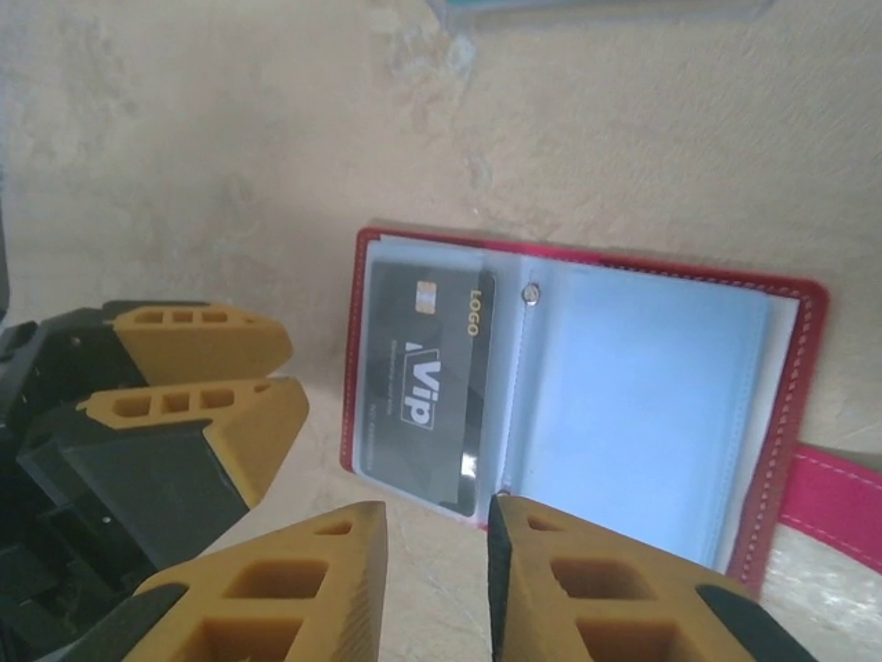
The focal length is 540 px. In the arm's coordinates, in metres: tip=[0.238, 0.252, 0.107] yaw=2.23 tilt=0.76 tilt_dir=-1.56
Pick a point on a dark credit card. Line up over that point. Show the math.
Dark credit card: pixel (430, 313)
Going straight down, the gripper lands at: (618, 431)
Offset right in the image ~ -0.068 m
Offset up in the image ~ 0.035 m
Image right, in the arm's axes = (cos(yaw), sin(yaw)) = (cos(2.23), sin(2.23)) = (-0.612, 0.790)
Image up, in the arm's axes = (-sin(yaw), cos(yaw)) = (-0.790, -0.612)
Move = offset right * image right + offset up * image up = -0.068 * (-0.612, 0.790) + 0.035 * (-0.790, -0.612) = (0.014, -0.075) m
New position = tip + move = (0.238, 0.252) + (0.014, -0.075) = (0.252, 0.177) m
Distance to move = sqrt(0.014**2 + (-0.075)**2) = 0.076 m
Lined up before moving (within 0.02 m)? 0.076 >= 0.02, so no
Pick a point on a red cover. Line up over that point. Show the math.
Red cover: pixel (761, 513)
Going straight down, the gripper lands at: (618, 431)
Offset right in the image ~ 0.037 m
Offset up in the image ~ -0.017 m
Image right, in the arm's axes = (cos(yaw), sin(yaw)) = (cos(2.23), sin(2.23)) = (-0.612, 0.790)
Image up, in the arm's axes = (-sin(yaw), cos(yaw)) = (-0.790, -0.612)
Move = offset right * image right + offset up * image up = 0.037 * (-0.612, 0.790) + (-0.017) * (-0.790, -0.612) = (-0.009, 0.040) m
New position = tip + move = (0.238, 0.252) + (-0.009, 0.040) = (0.229, 0.292) m
Distance to move = sqrt((-0.009)**2 + 0.040**2) = 0.041 m
Lined up before moving (within 0.02 m)? 0.041 >= 0.02, so no
